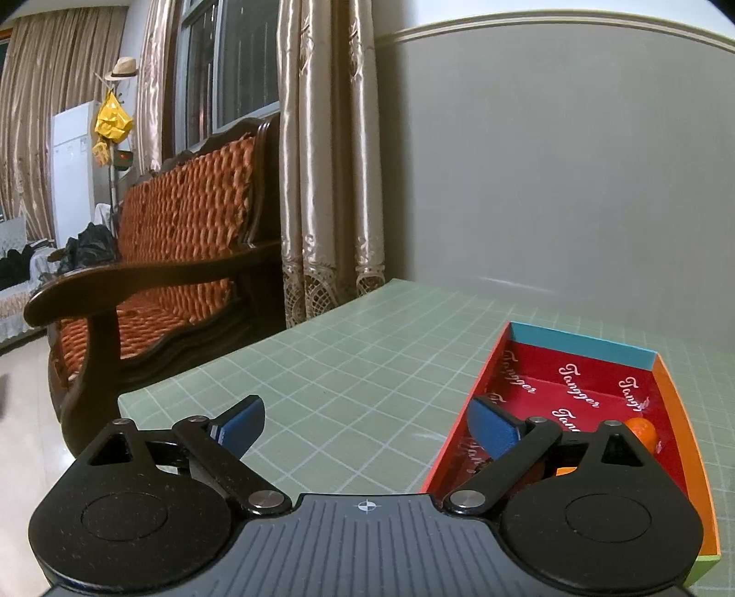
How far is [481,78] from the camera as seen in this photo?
519mm

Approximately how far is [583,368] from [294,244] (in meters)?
0.580

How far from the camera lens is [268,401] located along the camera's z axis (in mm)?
315

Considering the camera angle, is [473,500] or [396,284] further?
[396,284]

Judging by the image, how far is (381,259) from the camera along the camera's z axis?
0.726 metres

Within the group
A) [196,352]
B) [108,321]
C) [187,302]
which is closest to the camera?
[108,321]

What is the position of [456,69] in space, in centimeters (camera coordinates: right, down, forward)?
(18.1, -49.8, 54.1)

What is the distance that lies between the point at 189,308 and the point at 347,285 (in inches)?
21.89

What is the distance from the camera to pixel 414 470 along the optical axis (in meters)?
0.234

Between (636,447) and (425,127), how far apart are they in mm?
706

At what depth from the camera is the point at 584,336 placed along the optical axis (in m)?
0.296

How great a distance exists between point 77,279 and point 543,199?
2.716 ft

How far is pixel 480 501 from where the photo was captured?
2.50 inches

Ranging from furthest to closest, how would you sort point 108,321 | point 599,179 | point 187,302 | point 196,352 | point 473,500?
1. point 187,302
2. point 196,352
3. point 108,321
4. point 599,179
5. point 473,500

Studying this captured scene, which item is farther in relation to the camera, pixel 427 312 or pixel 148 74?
pixel 148 74

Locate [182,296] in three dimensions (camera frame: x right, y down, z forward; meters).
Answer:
(-0.594, -0.068, 1.002)

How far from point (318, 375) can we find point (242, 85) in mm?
1490

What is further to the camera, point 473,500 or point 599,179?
point 599,179

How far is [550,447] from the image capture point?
0.083 meters

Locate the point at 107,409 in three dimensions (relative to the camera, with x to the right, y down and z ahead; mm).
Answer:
(-507, 181, 515)

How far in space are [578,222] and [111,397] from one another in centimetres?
92.4

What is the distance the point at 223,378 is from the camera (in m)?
0.353

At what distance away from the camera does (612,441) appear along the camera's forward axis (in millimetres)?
81
